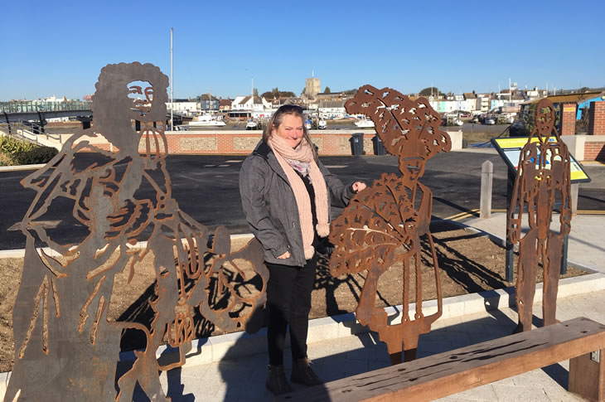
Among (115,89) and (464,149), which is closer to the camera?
(115,89)

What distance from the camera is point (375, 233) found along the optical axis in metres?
3.84

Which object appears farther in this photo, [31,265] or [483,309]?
[483,309]

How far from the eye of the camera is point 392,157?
2275 cm

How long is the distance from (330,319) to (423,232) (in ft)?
4.15

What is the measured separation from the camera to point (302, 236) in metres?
3.47

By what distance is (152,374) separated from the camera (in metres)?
3.27

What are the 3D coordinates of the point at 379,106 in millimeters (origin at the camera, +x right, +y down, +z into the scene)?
(538, -656, 3799)

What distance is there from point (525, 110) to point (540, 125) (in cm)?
3866

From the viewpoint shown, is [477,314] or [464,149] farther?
[464,149]

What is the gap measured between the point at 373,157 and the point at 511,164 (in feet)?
56.8

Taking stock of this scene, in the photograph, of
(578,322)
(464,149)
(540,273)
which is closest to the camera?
(578,322)

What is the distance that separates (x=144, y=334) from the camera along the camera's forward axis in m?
4.71

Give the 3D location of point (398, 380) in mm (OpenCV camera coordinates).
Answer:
(541, 1016, 3090)

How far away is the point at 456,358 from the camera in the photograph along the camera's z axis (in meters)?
3.38

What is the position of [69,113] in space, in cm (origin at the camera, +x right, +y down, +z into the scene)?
(-1980, -746, 4644)

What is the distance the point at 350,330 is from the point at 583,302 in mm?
2543

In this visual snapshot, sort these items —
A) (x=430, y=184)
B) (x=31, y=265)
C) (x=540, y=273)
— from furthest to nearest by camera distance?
1. (x=430, y=184)
2. (x=540, y=273)
3. (x=31, y=265)

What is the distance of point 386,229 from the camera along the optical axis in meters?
3.86

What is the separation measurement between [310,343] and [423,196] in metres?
1.61

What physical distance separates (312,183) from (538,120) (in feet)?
7.20

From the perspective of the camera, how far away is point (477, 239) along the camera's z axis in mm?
7863

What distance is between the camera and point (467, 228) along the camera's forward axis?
27.9 ft
